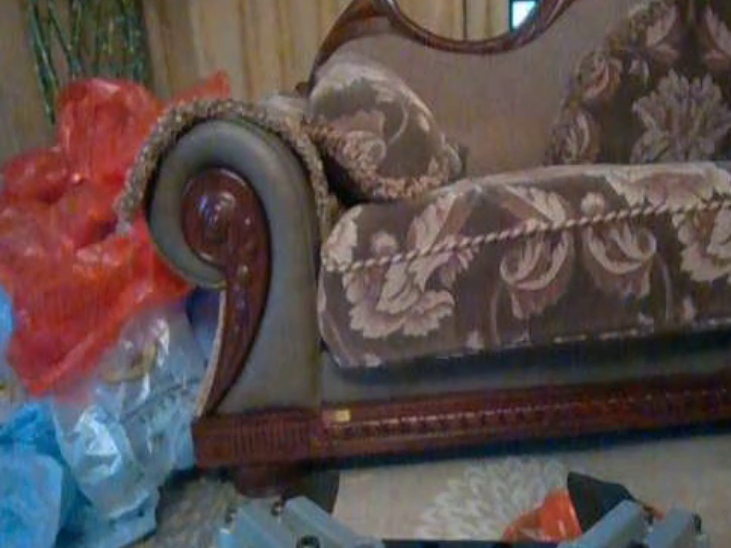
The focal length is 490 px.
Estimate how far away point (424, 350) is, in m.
0.904
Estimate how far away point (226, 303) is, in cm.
93.7
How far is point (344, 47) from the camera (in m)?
1.671
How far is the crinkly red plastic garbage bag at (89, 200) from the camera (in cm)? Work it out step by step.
Real span ~ 68.6 cm
Opposite edges: (51, 390), (114, 80)
Span in pixels = sqrt((114 - 51)**2 + (390 - 80)**2) = 316 px
Distance = focal length * real span / span in pixels = 490 * 68.6 / 316 = 106.4 cm
